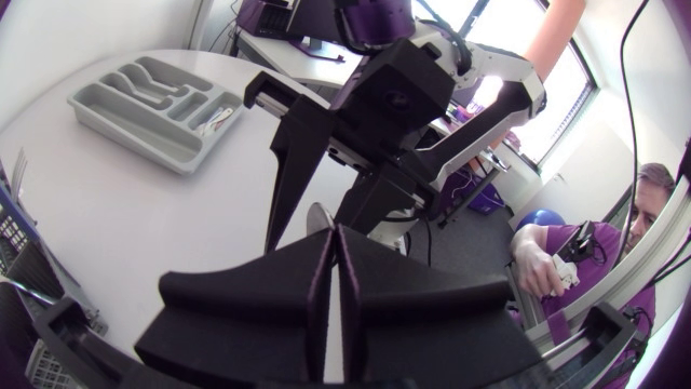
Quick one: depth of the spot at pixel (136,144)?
About 29.8 centimeters.
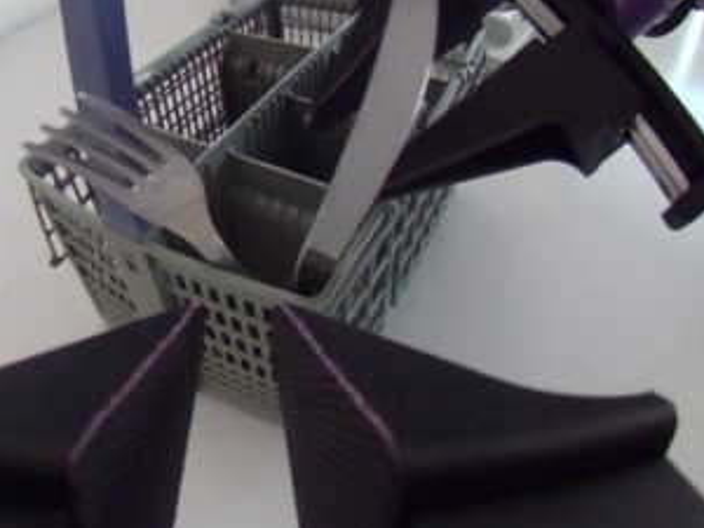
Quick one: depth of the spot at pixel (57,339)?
About 27.1 centimeters.
